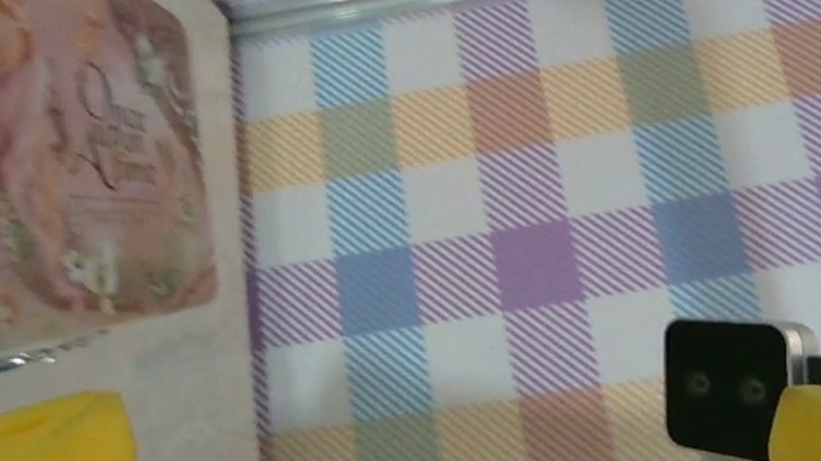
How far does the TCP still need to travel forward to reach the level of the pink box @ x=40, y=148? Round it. Still 18 cm.
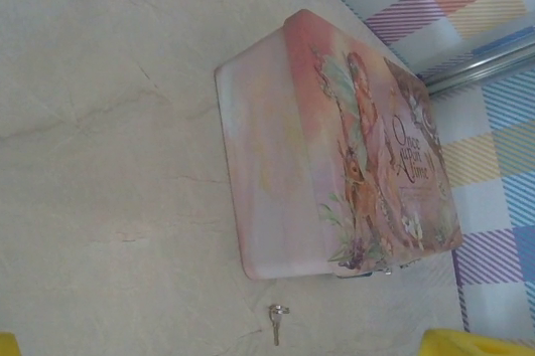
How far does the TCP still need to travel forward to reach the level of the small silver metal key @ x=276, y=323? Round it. Still 17 cm.
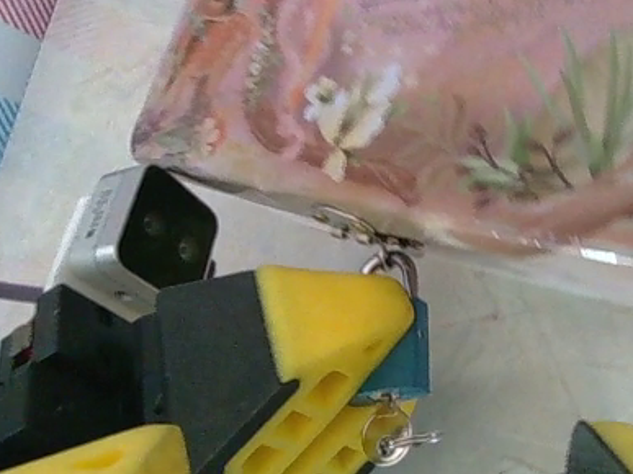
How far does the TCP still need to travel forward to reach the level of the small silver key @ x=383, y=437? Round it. Still 6 cm.
